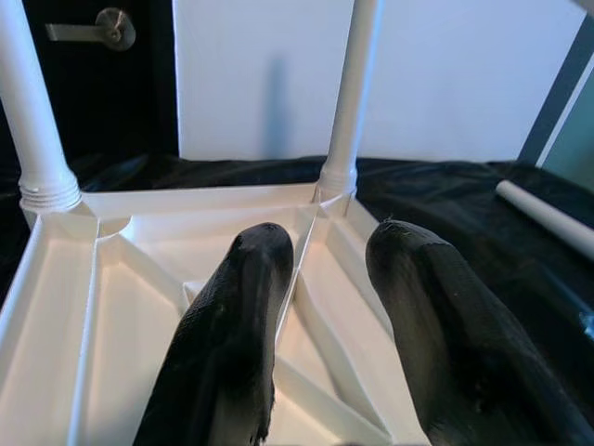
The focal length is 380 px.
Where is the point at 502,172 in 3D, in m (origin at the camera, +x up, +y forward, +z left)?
(0.107, 0.836, -0.440)

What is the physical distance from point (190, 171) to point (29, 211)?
30.1cm

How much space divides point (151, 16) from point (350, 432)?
57.9cm

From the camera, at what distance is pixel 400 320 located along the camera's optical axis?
0.082 m

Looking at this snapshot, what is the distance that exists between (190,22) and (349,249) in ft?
1.366

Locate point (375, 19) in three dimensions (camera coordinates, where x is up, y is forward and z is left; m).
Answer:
(0.194, 0.364, -0.069)

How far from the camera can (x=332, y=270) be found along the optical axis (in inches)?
15.15

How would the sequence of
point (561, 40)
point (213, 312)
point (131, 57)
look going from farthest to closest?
point (561, 40), point (131, 57), point (213, 312)

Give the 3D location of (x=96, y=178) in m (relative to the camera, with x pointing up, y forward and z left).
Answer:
(0.064, 0.578, 0.319)

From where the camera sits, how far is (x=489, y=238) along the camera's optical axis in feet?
1.804

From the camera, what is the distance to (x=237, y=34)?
57.7cm

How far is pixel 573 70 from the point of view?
2.719 feet

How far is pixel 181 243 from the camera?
0.380 m

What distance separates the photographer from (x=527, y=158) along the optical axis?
0.897 m

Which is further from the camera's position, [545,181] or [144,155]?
[545,181]

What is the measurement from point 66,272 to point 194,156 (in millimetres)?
352

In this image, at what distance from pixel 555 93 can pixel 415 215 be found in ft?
1.778

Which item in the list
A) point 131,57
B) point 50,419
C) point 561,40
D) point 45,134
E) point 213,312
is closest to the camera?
point 213,312

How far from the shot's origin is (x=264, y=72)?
61.2 centimetres

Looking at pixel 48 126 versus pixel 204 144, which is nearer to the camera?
pixel 48 126

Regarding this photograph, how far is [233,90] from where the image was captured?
610mm

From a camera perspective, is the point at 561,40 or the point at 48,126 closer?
the point at 48,126

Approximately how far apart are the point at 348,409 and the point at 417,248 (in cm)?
20.0
